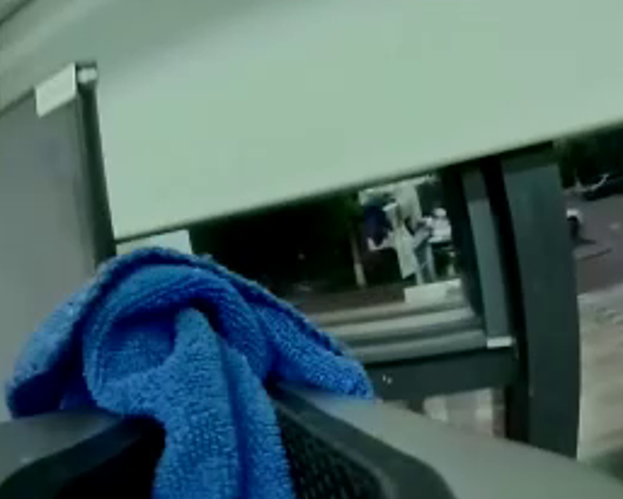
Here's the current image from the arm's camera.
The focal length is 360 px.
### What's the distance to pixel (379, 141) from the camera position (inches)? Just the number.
18.4

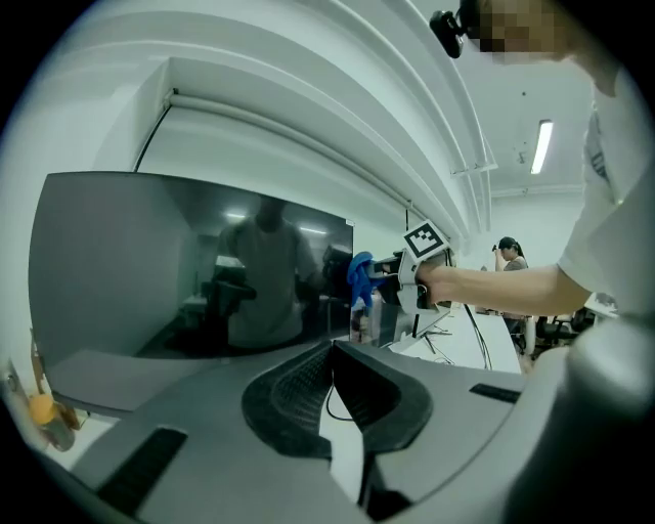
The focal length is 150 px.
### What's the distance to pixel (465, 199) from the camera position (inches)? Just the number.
79.2

